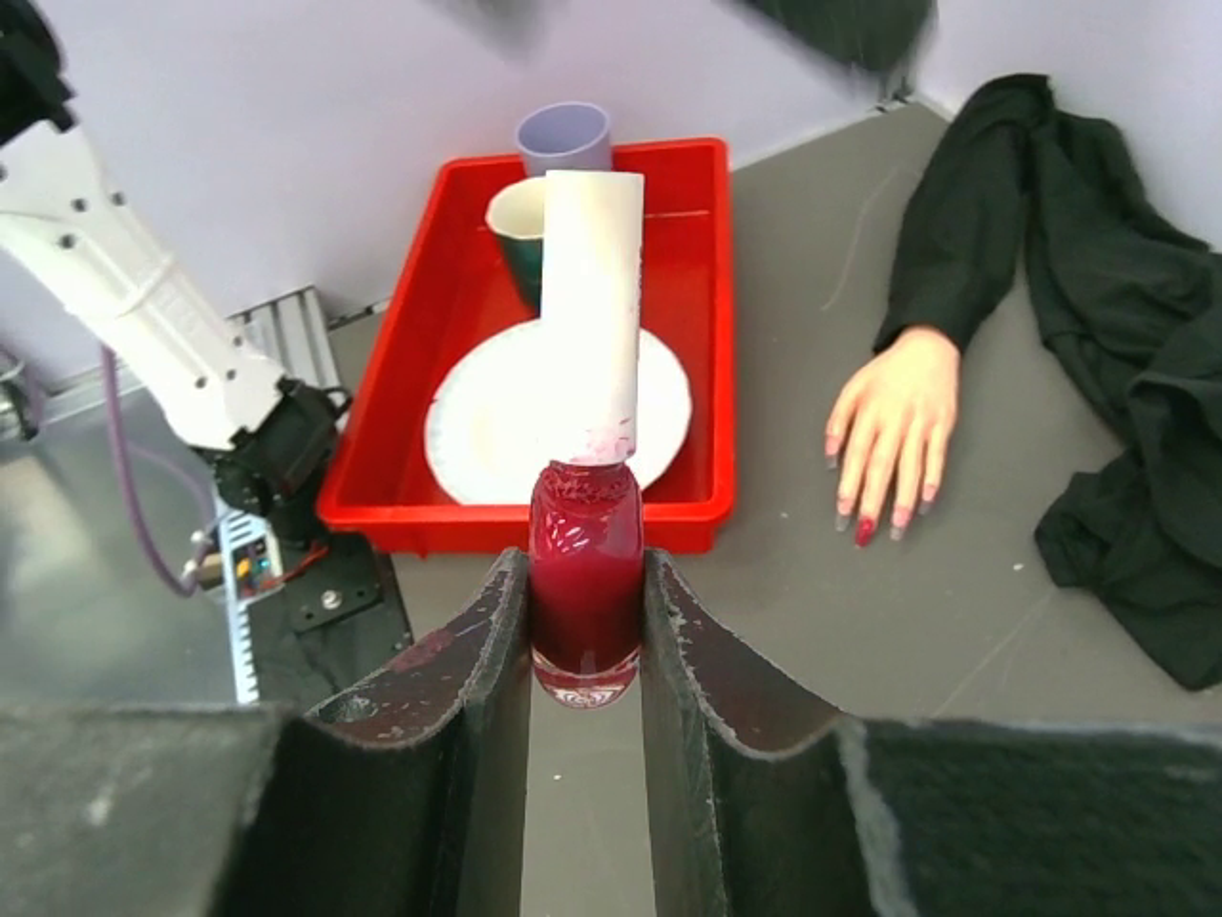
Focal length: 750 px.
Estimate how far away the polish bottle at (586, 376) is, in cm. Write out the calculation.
Real size ≈ 8.9 cm
Opposite edges: (586, 172), (586, 707)
Size in pixels = 707 - 172 = 535 px
Depth = focal length × real size / size in pixels = 750 × 8.9 / 535 = 12.5 cm
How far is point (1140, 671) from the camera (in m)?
0.457
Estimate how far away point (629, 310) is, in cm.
11.3
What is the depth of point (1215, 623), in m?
0.440
